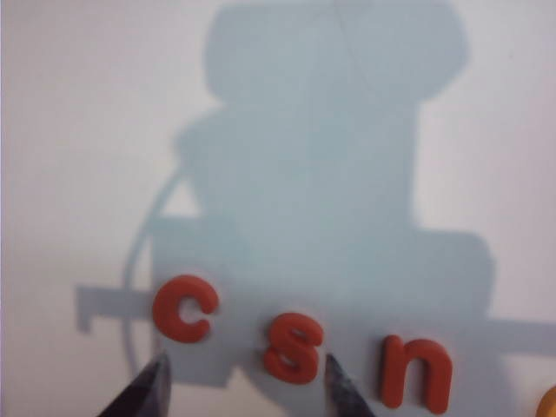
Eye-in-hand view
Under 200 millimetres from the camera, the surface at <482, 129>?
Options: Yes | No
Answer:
Yes
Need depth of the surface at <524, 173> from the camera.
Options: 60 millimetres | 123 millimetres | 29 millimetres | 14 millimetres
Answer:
123 millimetres
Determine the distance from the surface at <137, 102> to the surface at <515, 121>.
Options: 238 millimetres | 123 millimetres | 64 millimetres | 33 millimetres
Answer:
123 millimetres
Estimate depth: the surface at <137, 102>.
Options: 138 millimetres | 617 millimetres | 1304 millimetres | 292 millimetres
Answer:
138 millimetres
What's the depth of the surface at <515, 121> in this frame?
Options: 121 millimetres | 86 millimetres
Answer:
121 millimetres
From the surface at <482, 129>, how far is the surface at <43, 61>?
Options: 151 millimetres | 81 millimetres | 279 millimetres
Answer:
151 millimetres
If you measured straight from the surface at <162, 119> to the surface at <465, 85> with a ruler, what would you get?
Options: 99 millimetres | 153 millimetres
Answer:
99 millimetres
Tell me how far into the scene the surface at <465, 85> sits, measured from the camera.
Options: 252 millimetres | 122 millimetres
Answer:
122 millimetres
